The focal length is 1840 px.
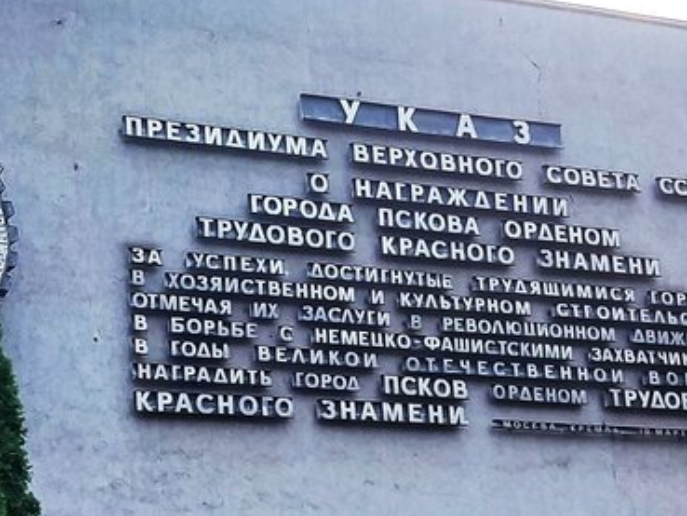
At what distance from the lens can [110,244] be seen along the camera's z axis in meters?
16.6

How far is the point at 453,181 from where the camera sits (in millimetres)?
18573

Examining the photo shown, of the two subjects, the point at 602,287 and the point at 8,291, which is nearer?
the point at 8,291

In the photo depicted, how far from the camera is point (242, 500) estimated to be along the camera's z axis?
1655 cm

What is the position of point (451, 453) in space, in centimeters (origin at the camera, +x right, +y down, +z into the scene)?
(103, 188, 1772)

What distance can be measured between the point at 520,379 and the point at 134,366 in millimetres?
4059

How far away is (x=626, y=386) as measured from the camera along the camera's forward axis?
18.8 m

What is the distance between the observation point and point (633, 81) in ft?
66.0

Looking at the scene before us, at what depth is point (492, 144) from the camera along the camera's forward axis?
18950 millimetres

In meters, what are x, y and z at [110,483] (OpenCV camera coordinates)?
(-2.04, 1.98, 15.97)

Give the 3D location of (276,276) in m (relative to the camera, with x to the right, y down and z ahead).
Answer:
(-0.63, 0.17, 17.20)

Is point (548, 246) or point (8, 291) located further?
point (548, 246)

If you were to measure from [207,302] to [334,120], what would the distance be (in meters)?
2.51

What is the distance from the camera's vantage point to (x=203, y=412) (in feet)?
54.0

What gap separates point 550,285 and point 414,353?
70.5 inches

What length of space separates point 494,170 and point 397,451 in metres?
3.18

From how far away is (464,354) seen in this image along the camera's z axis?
18.0m

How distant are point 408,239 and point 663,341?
119 inches

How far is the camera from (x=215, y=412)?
16516 mm

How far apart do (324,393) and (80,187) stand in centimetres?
296
